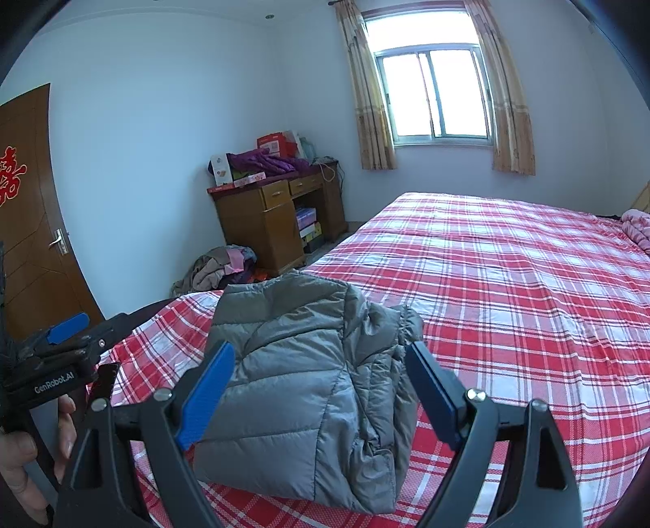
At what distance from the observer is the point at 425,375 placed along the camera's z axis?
0.094 meters

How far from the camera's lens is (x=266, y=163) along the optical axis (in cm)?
171.7

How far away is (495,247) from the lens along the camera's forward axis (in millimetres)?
609

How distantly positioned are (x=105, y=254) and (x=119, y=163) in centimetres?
62.4

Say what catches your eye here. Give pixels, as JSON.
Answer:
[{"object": "brown door", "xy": [29, 228]}]

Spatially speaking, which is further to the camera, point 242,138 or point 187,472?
point 242,138

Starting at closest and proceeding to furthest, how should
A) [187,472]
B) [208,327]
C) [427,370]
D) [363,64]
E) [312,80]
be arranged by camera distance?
[187,472] < [427,370] < [208,327] < [363,64] < [312,80]

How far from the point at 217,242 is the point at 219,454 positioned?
2.026 m

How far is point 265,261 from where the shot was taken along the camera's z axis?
189.4 cm

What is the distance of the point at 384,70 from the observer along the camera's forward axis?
1.699 metres

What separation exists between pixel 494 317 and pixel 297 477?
1.380ft

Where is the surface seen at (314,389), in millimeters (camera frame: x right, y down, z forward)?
(-3, 110, 231)

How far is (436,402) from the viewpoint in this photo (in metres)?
0.083

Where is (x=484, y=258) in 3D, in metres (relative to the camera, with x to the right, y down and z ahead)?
(0.455, -0.054, 0.569)

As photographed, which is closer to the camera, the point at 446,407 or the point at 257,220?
the point at 446,407

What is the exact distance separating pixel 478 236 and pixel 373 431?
75.1 centimetres

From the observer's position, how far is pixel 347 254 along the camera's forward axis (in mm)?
736

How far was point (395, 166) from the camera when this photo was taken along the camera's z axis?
2.030 meters
